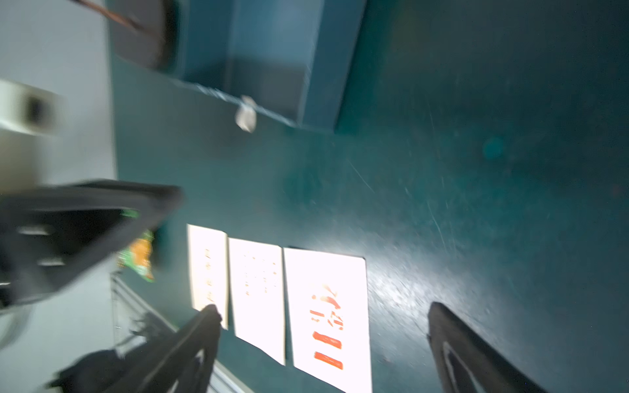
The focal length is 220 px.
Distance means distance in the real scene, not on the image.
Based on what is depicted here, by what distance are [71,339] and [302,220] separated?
2.482ft

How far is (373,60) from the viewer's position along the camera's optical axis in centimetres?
20.6

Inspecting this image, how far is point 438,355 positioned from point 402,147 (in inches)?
5.89

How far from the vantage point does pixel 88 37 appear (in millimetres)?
510

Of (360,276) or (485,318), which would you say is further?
(360,276)

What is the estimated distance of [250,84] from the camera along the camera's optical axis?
0.294 m

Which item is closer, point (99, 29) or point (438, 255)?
point (438, 255)

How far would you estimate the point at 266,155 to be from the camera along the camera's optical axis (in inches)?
11.27

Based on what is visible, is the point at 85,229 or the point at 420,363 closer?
the point at 85,229

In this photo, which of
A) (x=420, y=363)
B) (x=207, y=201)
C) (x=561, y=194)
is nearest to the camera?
(x=561, y=194)

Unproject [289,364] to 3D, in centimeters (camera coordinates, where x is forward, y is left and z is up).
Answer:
(28.8, 3.8, -20.8)

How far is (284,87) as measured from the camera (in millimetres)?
265

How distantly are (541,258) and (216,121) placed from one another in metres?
0.391

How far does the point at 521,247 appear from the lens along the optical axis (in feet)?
0.519

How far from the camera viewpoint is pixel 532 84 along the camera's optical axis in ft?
0.493

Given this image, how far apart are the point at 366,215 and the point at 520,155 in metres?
0.122

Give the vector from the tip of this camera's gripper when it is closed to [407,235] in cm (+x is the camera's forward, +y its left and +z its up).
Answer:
(10.4, -8.0, 1.5)

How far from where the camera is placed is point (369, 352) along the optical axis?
0.226m

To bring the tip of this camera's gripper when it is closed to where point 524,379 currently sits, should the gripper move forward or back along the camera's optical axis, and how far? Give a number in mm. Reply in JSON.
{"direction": "back", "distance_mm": 35}

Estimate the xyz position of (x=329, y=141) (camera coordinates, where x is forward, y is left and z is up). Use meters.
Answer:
(0.237, -0.012, 0.052)

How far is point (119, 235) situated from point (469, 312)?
10.77 inches

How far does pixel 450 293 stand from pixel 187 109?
0.445 meters

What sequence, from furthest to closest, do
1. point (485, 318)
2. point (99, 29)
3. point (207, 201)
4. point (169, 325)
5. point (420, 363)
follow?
point (99, 29) → point (169, 325) → point (207, 201) → point (420, 363) → point (485, 318)

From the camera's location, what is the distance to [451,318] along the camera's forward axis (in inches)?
3.26

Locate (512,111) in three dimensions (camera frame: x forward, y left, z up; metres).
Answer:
(0.156, -0.138, 0.054)

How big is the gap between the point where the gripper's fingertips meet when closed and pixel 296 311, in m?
0.201

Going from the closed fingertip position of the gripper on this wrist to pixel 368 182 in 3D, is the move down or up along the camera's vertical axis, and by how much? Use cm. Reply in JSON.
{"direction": "up", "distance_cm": 6.1}
